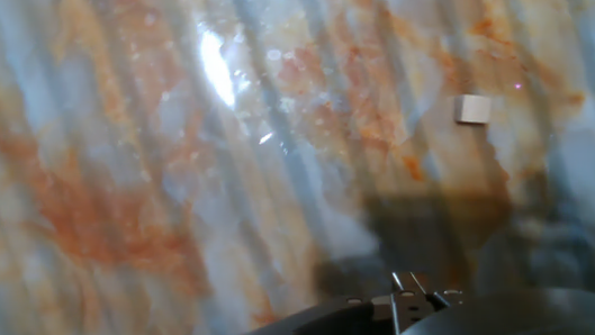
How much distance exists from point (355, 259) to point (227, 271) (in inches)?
3.64

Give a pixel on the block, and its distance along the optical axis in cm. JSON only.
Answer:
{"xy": [474, 109], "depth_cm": 34.2}

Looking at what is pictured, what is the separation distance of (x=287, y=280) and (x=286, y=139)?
10.1cm

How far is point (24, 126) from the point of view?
358mm

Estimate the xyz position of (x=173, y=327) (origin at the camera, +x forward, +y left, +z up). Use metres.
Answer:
(0.369, 0.088, -0.114)

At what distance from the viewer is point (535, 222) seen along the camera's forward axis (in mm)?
367

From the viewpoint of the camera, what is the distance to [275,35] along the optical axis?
35.4 centimetres

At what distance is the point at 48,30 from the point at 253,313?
0.24 metres

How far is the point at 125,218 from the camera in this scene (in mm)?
363

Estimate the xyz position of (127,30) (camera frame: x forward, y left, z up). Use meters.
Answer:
(0.353, 0.115, 0.093)

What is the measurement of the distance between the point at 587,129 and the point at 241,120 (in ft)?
0.82

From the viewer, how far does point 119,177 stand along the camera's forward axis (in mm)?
361

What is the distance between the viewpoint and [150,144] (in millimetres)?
360

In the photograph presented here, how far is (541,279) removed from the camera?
371mm

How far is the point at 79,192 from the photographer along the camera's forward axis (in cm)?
36.2
